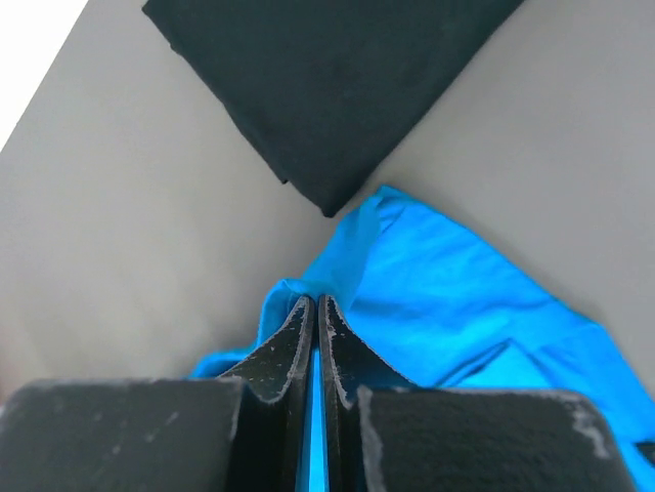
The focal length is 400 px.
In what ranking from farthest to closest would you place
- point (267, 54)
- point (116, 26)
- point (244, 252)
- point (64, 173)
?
point (64, 173)
point (116, 26)
point (244, 252)
point (267, 54)

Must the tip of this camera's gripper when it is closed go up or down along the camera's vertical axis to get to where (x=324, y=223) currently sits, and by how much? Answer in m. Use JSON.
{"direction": "up", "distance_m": 0.039}

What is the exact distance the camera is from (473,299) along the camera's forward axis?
0.842 feet

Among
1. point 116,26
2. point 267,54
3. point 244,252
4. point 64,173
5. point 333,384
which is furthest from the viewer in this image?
point 64,173

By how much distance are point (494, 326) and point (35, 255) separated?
0.479 metres

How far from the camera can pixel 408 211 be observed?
0.265 metres

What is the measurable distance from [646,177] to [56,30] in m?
0.501

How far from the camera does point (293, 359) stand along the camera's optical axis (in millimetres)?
88

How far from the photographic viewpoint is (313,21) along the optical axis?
0.259m

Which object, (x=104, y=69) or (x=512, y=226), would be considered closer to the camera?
(x=512, y=226)

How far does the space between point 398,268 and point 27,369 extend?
47.1 centimetres

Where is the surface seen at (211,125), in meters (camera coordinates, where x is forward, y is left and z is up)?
(0.335, 0.097, 0.104)

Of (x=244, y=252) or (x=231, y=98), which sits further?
(x=244, y=252)

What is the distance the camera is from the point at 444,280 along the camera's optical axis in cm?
26.4

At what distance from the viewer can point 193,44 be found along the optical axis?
0.305 metres

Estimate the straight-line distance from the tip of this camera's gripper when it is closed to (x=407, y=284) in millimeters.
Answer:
140

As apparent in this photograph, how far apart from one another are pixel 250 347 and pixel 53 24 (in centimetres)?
35.9

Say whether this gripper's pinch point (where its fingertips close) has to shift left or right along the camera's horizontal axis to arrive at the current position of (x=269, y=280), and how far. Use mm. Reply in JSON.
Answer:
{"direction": "left", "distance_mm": 43}

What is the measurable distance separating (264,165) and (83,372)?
31.5 centimetres

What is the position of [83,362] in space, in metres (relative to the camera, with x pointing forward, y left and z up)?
(0.430, 0.264, -0.122)

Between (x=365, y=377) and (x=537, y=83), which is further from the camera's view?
(x=537, y=83)

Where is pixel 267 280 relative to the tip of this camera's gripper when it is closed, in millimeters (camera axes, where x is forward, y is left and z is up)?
(177, 45, -5)

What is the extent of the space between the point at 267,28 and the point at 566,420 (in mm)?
302

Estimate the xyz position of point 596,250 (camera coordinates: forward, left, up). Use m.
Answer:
(0.234, -0.159, -0.001)

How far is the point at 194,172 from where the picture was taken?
0.347 meters

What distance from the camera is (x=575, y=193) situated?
236 mm

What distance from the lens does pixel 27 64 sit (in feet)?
1.293
